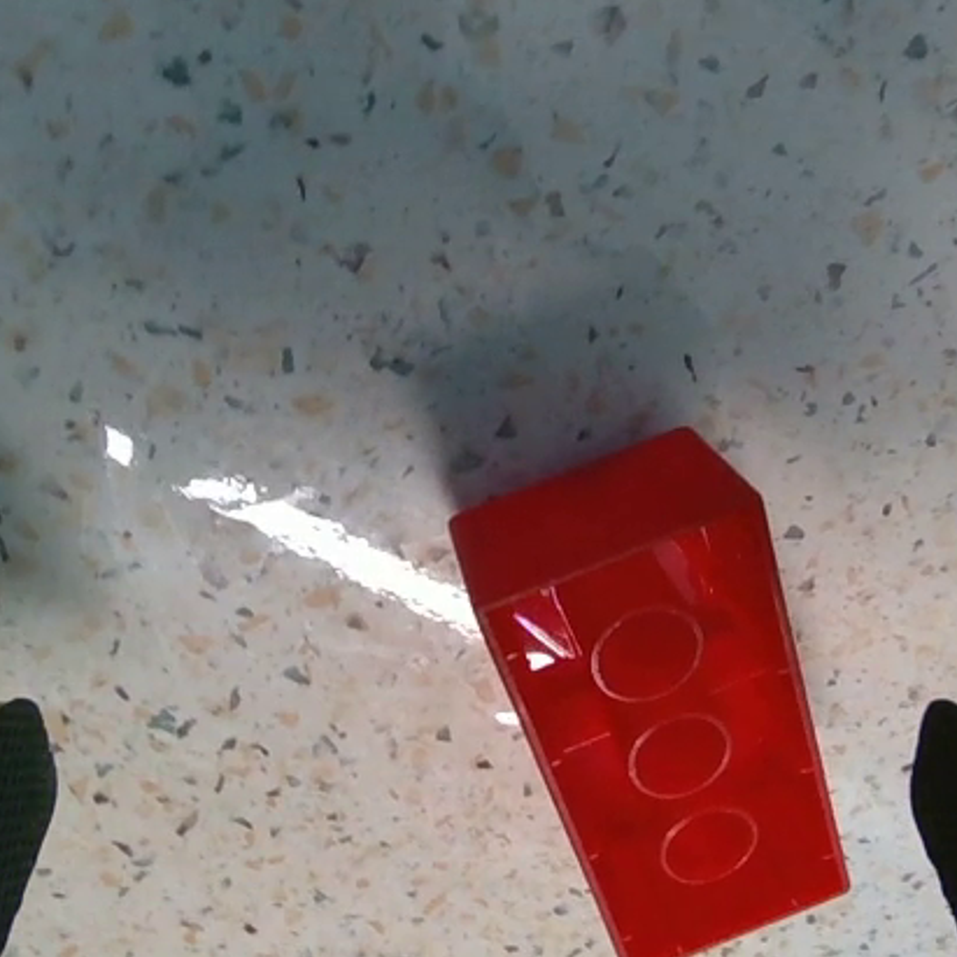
1. How far do the fingertips need to slide left or right to match up with the red lego at [657, 702]? (Unit: cm)
2 centimeters to the right
2. What's the z-distance of the red lego at [657, 702] from the camera? (Unit: cm)
~10 centimeters
